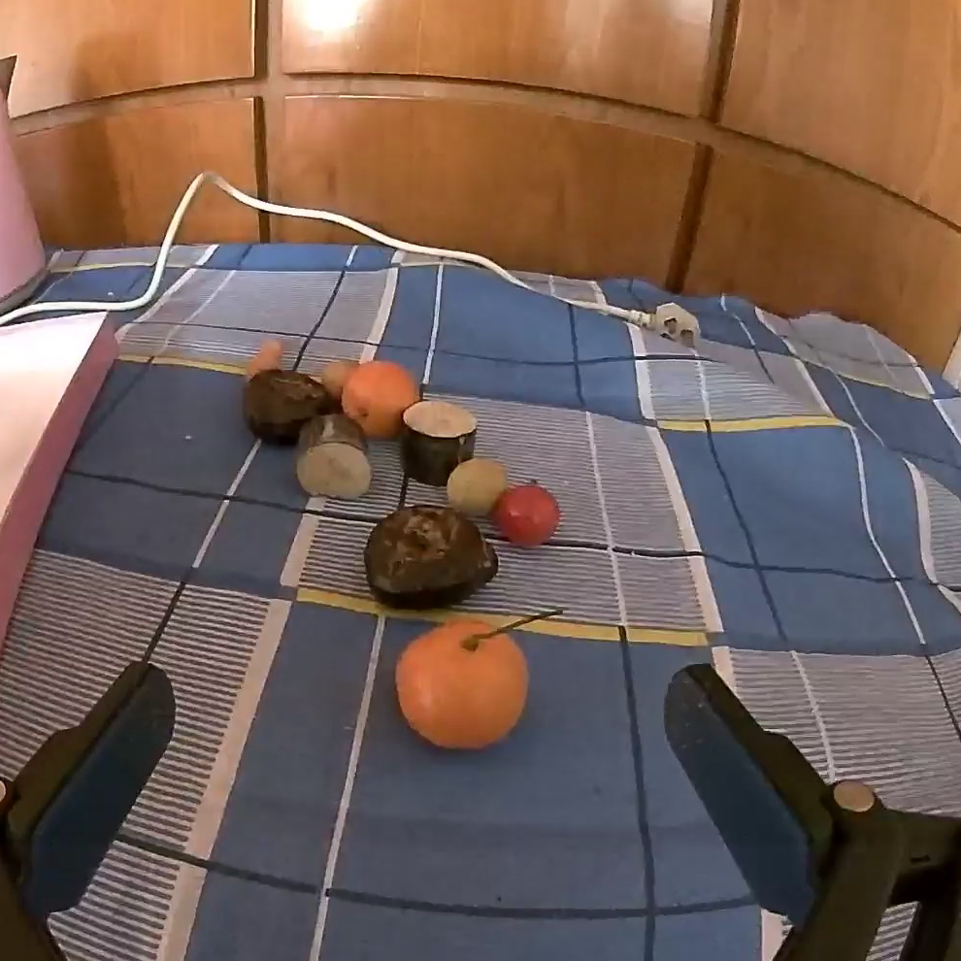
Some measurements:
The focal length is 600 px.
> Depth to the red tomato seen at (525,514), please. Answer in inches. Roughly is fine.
9
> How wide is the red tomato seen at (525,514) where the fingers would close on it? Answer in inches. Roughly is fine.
1
